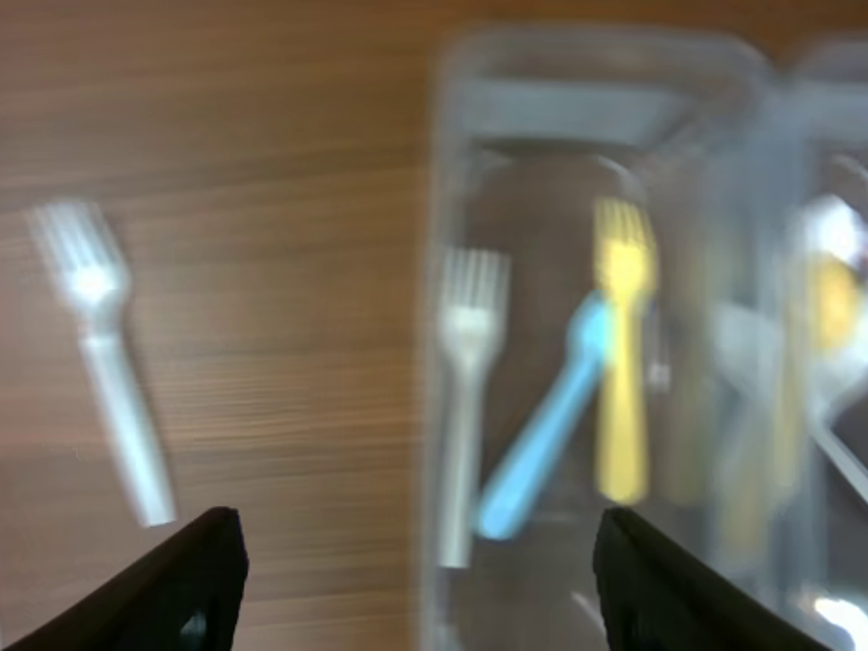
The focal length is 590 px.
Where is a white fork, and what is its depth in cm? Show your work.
Pixel: (73, 237)
Edge pixels: (62, 201), (174, 518)
Apparent size = √((174 - 62)² + (518 - 201)²) = 336 px
Actual size ≈ 18.4 cm
Depth = focal length × actual size / apparent size = 590 × 18.4 / 336 = 32.3 cm
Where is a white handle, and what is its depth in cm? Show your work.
Pixel: (118, 391)
Edge pixels: (100, 335), (158, 523)
Apparent size = √((158 - 100)² + (523 - 335)²) = 197 px
Actual size ≈ 10.6 cm
Depth = focal length × actual size / apparent size = 590 × 10.6 / 197 = 31.7 cm
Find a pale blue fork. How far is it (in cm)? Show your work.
Pixel: (523, 471)
Edge pixels: (488, 538), (607, 308)
Apparent size = √((607 - 488)² + (538 - 308)²) = 259 px
Actual size ≈ 14.1 cm
Depth = focal length × actual size / apparent size = 590 × 14.1 / 259 = 32.1 cm
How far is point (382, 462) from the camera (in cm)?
31.7
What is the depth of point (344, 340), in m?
0.319
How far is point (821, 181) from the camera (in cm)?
32.7
